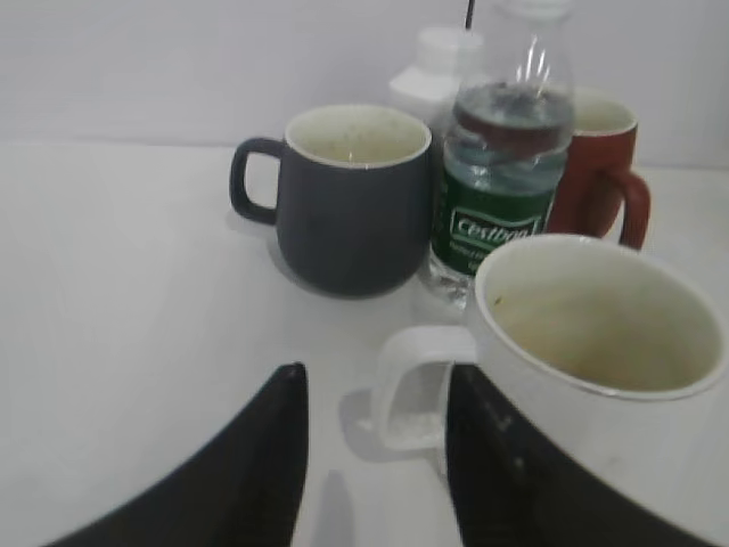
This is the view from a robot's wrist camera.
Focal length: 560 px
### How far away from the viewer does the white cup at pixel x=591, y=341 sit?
23.6cm, roughly.

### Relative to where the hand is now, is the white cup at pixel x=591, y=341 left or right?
Right!

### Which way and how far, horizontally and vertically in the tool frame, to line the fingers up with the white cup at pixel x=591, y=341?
Go 9.2cm right and 4.6cm down.

